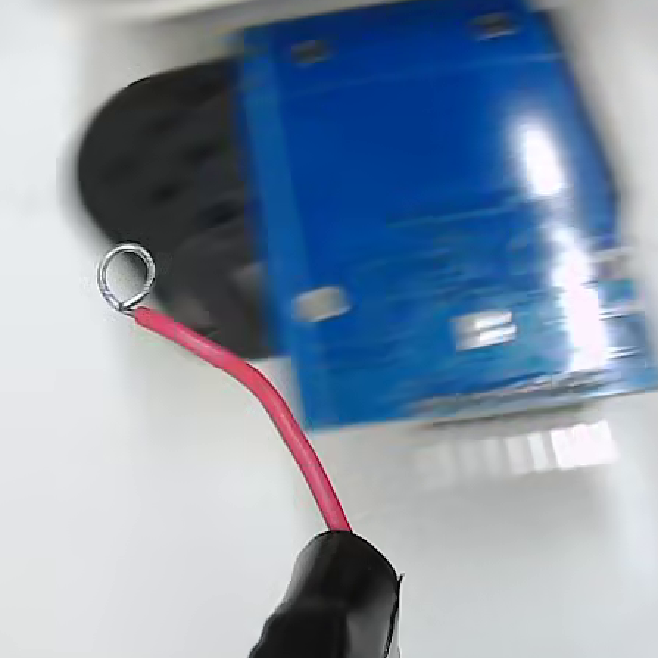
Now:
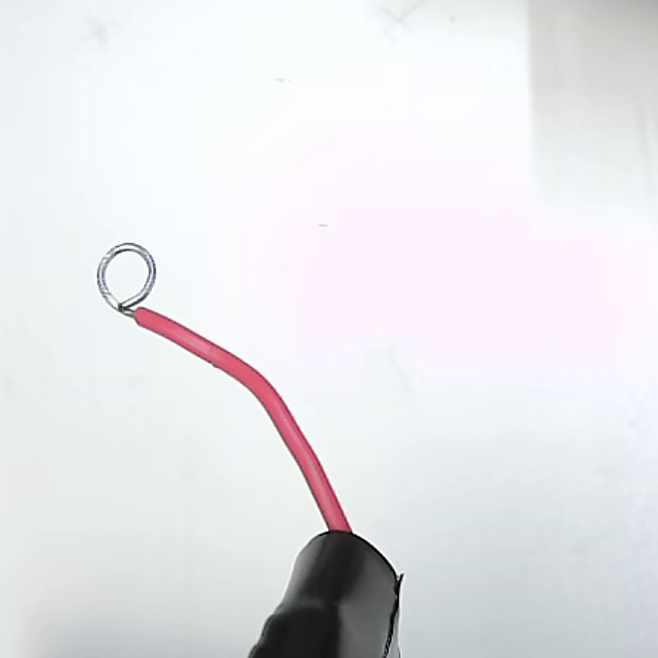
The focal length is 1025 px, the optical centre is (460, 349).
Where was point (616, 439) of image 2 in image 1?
out of view
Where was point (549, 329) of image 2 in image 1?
out of view
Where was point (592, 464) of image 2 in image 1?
out of view
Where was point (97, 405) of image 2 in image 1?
out of view
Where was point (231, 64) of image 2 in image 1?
out of view
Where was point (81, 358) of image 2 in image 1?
out of view
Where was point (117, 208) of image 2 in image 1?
out of view
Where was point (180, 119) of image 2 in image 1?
out of view
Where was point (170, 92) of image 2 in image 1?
out of view
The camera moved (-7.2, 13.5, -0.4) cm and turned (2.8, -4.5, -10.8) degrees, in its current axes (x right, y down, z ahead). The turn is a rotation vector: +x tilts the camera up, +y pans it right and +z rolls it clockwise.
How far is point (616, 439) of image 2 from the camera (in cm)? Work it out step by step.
In image 1: out of view, so can't triangulate
Depth by eye ≈ 24.6 cm
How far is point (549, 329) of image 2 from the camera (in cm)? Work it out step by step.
In image 1: out of view, so can't triangulate
Depth by eye ≈ 25.9 cm
